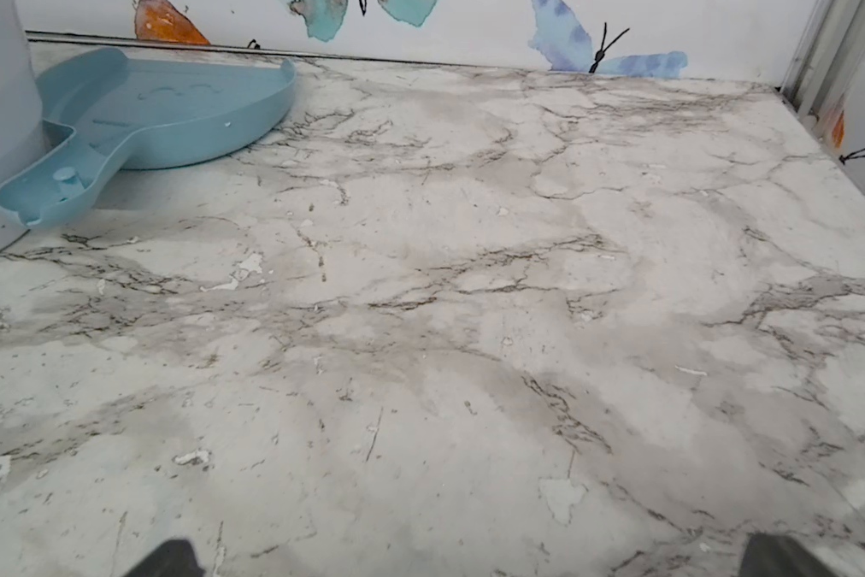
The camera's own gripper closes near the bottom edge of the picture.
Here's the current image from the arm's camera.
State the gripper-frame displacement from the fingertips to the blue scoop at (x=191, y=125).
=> 5.7in to the left, 0.3in up and 9.2in forward
